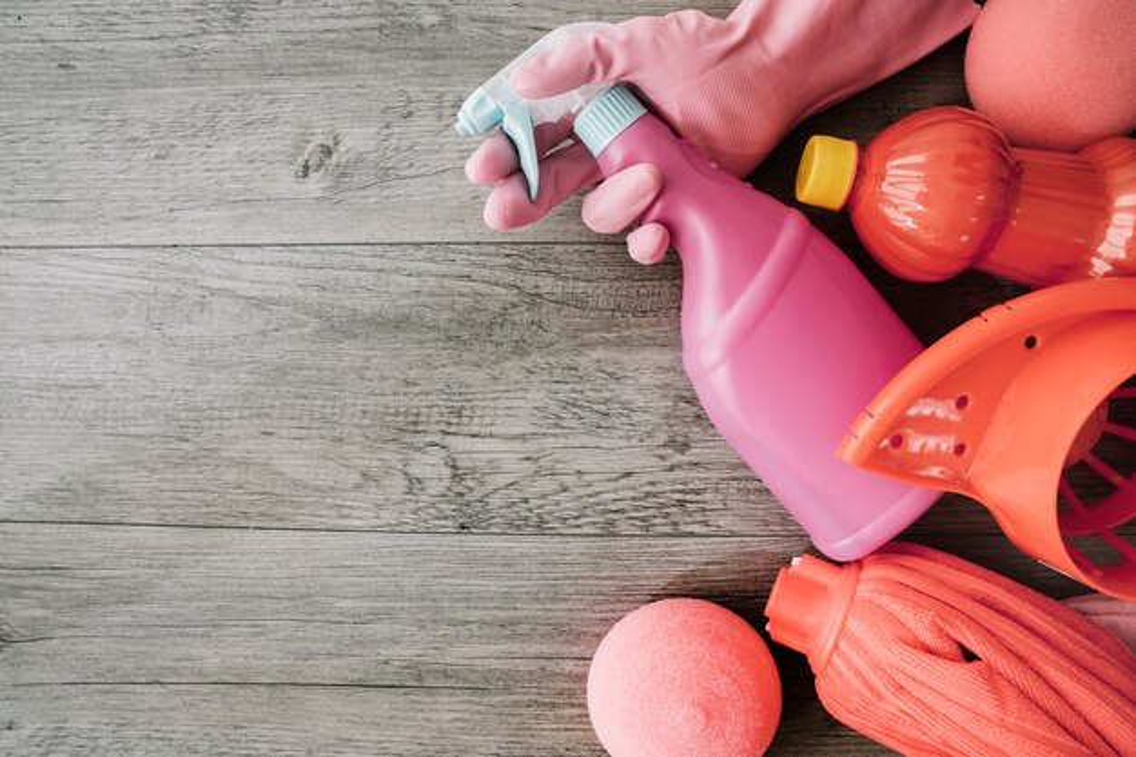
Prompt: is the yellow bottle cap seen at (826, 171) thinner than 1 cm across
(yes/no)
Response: no

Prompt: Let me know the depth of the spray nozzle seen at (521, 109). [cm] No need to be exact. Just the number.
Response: 61

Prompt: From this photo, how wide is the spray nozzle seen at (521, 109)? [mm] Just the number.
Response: 34

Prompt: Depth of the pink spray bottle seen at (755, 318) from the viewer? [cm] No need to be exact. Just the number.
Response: 61

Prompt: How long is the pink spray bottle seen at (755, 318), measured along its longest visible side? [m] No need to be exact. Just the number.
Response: 0.27

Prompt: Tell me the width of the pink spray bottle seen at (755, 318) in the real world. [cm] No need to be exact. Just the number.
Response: 9

